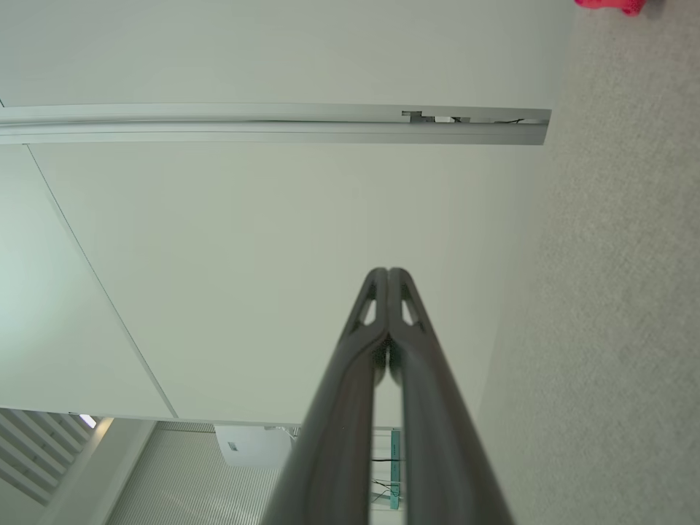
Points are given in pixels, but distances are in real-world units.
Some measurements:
Checking: how far is point <501, 103> from point <235, 340>? Spell it out. Answer: eighty-nine centimetres
Which of these two is further from the camera: point <235, 340>, point <13, 125>? Answer: point <235, 340>
Quick one: depth of point <533, 348>? Spell it out. Answer: thirty-three centimetres
Give me the range from the camera to point <558, 51>. Spell it out. Answer: fifty-three centimetres
